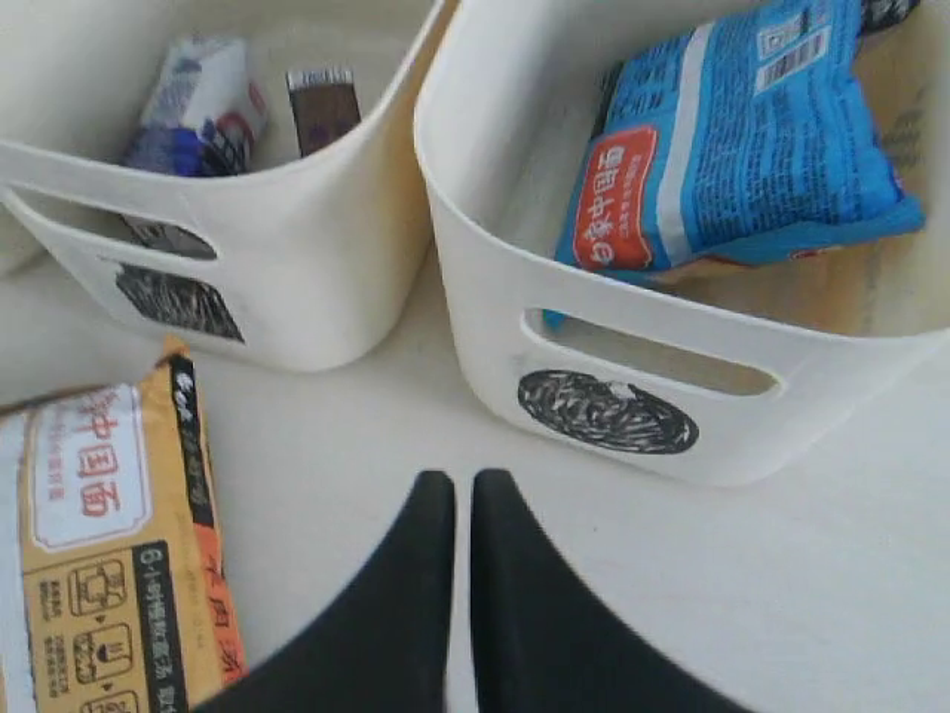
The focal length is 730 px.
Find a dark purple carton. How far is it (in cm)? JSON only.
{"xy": [324, 107], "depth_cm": 34.8}
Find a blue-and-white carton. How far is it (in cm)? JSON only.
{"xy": [201, 104], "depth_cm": 36.7}
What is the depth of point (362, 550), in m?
0.305
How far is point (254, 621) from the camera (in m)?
0.292
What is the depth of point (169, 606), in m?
0.257
